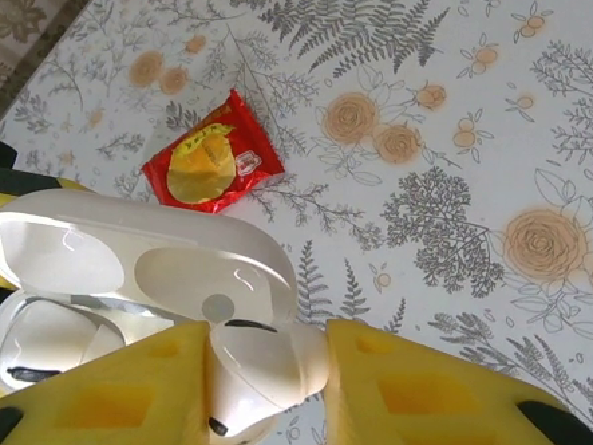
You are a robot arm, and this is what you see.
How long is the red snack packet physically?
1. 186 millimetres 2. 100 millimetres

2

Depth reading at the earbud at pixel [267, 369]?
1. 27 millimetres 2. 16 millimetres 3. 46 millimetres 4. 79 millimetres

4

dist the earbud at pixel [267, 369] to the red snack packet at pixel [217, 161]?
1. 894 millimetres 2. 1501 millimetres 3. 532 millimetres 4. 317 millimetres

4

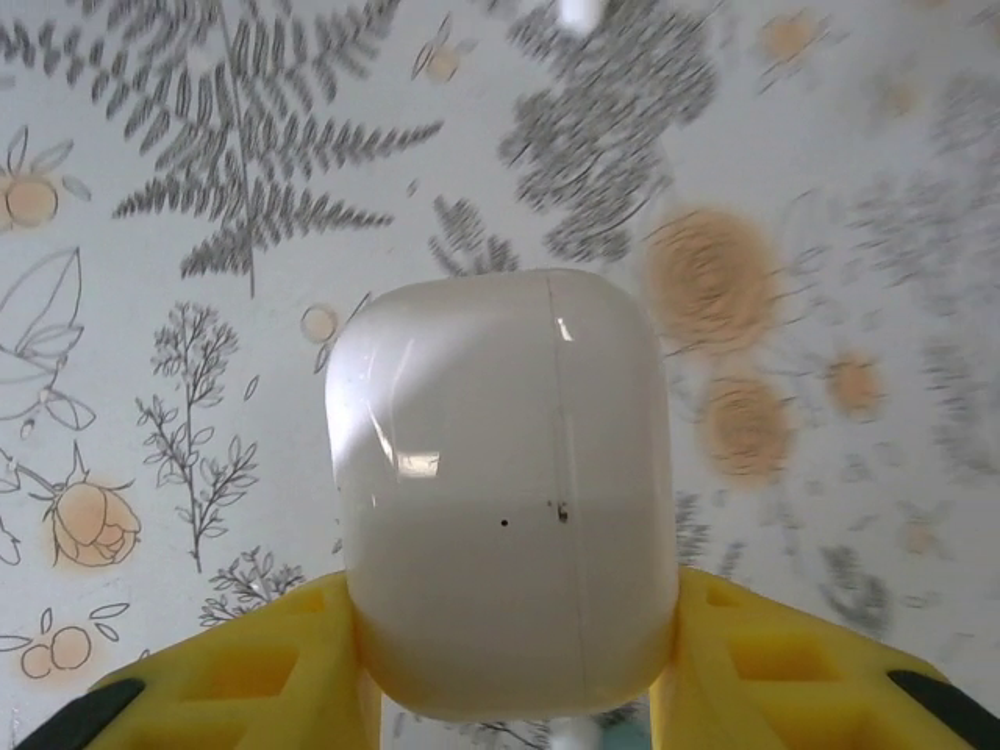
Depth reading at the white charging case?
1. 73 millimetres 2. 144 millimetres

1

